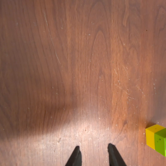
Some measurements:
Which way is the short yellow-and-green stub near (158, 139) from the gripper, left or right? right
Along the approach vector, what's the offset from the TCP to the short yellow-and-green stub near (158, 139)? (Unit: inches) 2.2 inches
